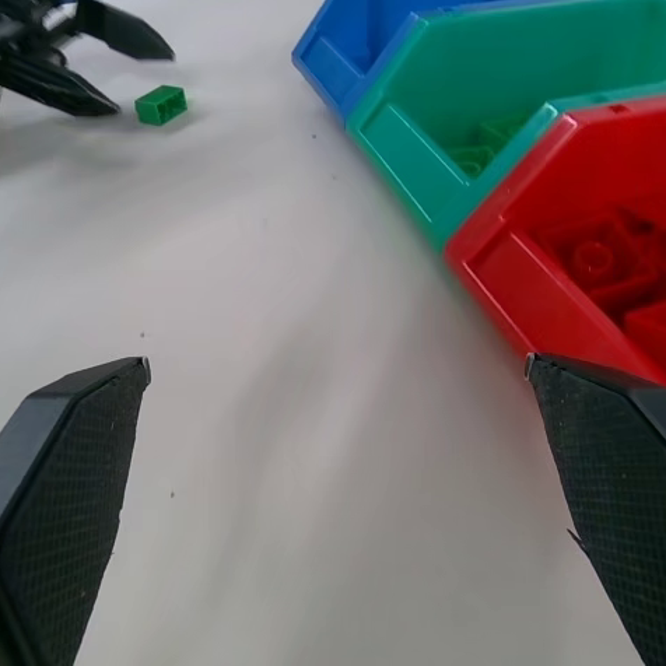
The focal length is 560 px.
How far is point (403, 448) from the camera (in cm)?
19.0
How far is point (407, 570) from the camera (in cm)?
16.0
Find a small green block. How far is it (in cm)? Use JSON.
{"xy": [164, 102], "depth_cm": 36.8}
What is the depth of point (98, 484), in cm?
7.7
